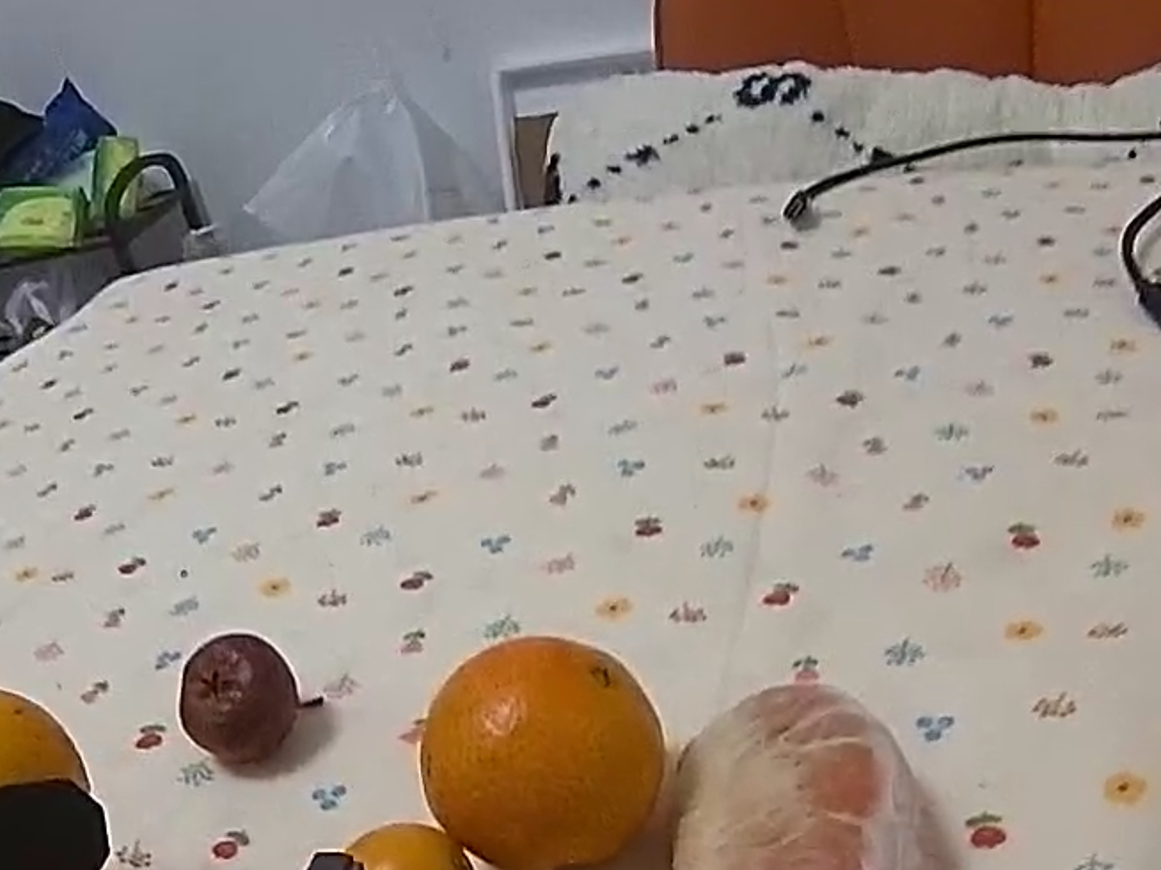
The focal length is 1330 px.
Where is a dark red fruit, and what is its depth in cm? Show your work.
Position in the image: (242, 698)
Edge pixels: (193, 653), (284, 745)
Size in pixels = √((284 − 193)² + (745 − 653)²) = 129 px
Real size ≈ 2.7 cm
Depth = focal length × real size / size in pixels = 1330 × 2.7 / 129 = 27.8 cm
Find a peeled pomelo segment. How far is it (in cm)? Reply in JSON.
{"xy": [808, 847], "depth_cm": 19.3}
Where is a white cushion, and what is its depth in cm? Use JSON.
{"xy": [902, 110], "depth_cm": 72.5}
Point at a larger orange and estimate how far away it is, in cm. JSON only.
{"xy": [544, 757], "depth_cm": 20.8}
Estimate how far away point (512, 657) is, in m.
0.222
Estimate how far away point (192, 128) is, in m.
1.885
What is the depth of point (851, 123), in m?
0.737
